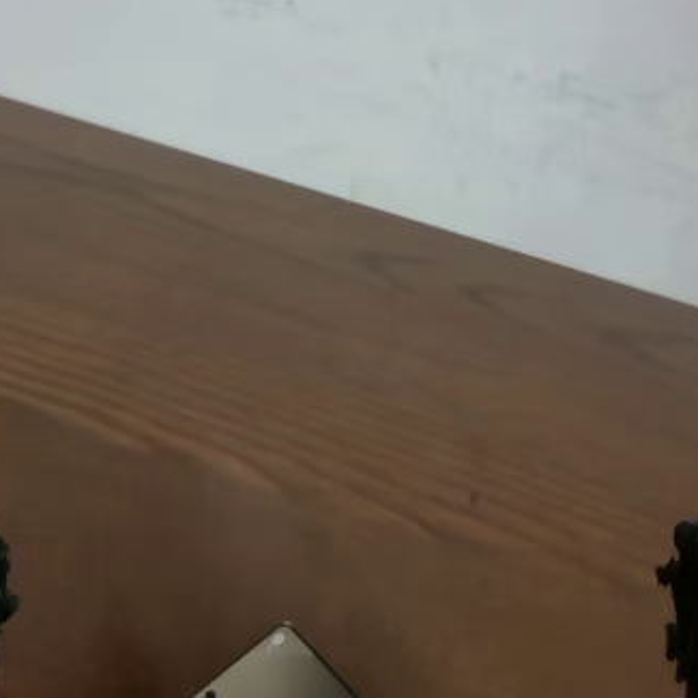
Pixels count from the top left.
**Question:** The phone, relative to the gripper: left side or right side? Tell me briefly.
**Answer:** The answer is left.

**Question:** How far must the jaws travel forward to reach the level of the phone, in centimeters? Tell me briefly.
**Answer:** 10 cm forward.

